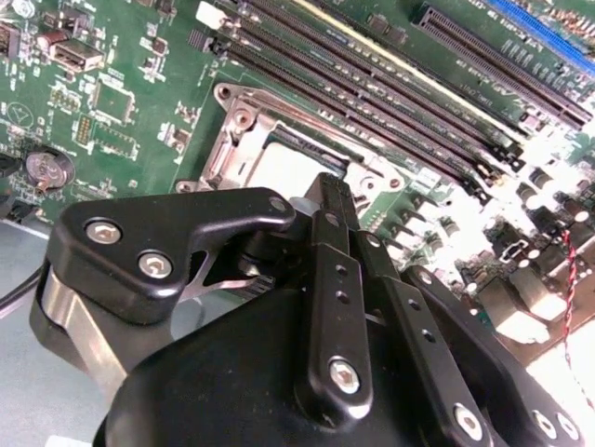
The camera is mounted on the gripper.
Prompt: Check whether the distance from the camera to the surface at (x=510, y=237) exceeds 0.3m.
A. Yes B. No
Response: B

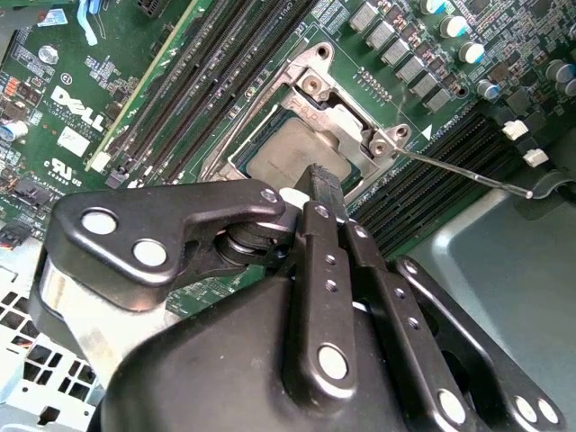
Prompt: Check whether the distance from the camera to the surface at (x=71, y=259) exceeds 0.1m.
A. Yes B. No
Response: B

